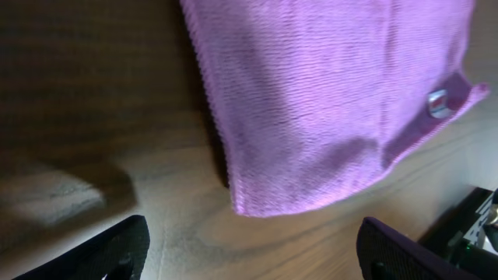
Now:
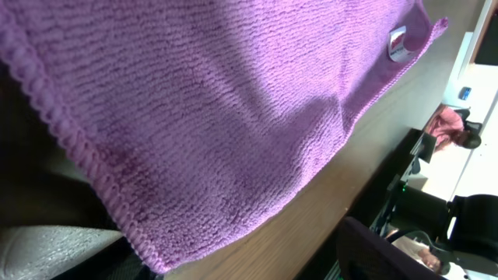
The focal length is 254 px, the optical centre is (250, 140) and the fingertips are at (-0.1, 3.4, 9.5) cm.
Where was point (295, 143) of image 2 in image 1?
[338, 163]
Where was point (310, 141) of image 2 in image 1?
[350, 164]
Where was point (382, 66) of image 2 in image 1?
[422, 121]
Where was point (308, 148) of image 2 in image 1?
[348, 169]
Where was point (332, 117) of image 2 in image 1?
[371, 152]
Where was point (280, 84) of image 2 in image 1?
[330, 120]
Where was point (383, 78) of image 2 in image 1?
[422, 130]
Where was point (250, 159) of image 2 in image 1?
[306, 164]
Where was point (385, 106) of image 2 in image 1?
[436, 157]
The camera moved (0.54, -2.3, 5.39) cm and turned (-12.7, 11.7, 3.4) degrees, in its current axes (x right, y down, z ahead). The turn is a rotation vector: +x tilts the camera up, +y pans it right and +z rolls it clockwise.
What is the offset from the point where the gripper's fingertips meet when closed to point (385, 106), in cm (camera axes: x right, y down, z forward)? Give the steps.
Same point in image 1: (436, 157)
Lens distortion: small
With the camera's turn undone = (436, 157) rotated by (12.7, -11.7, -3.4) degrees = (367, 93)
Parallax in x = 367 - 385 = -18 px
Pixels from centre = 367 - 250 = 117 px
Depth = (focal length * move right - pixels from centre * move ahead) / parallax = (254 * 0.54 - 117 * 5.39) / (-18) = (137.16 - 630.63) / (-18) = -493.47 / (-18) = 27.4 cm
Right of the camera: about 14.8 cm
Down from the camera: about -3.8 cm
From the fingertips = (right, down, depth) - fingertips = (14.8, -3.8, 27.4) - (-0.1, 3.4, 9.5) = (14.9, -7.2, 17.9) cm
Would closing now pinch that exact spot? no
